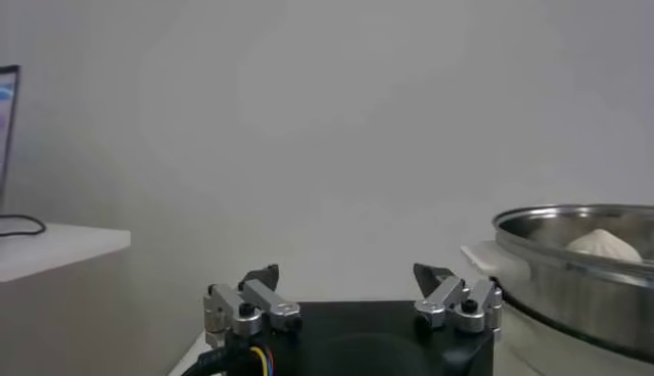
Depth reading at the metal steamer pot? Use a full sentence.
The z-distance from the camera to the metal steamer pot is 10.3 inches.
